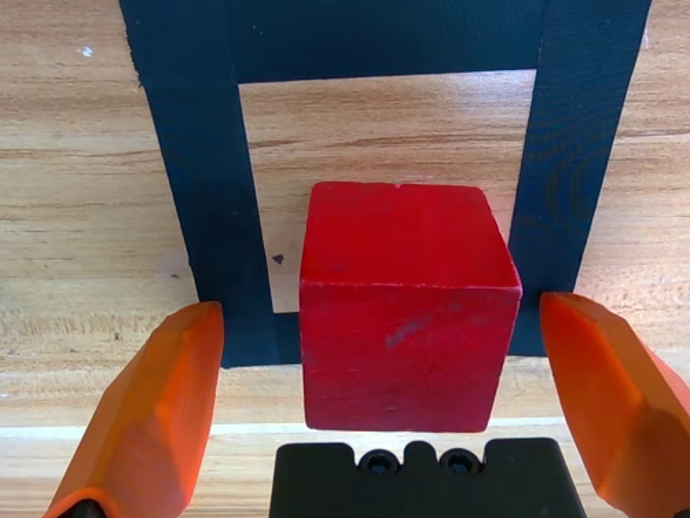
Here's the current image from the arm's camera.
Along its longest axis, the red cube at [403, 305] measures 55 mm.
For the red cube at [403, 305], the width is 38 mm.
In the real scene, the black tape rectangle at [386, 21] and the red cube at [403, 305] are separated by 57 mm, point to point.
